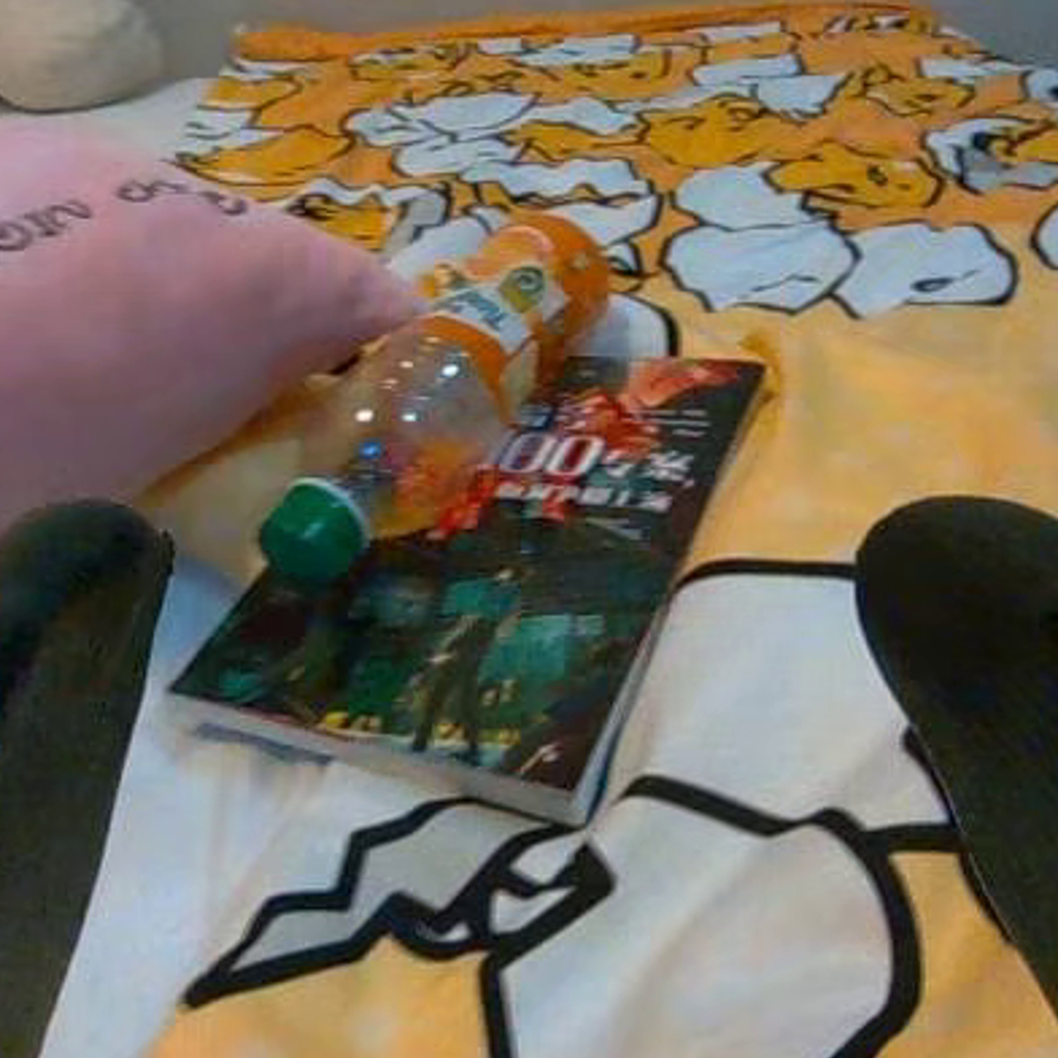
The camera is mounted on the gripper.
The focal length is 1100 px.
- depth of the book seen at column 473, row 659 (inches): 12.3
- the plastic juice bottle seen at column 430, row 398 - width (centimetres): 5.2
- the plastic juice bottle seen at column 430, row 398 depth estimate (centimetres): 36.8
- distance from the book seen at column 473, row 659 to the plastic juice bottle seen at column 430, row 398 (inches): 3.8
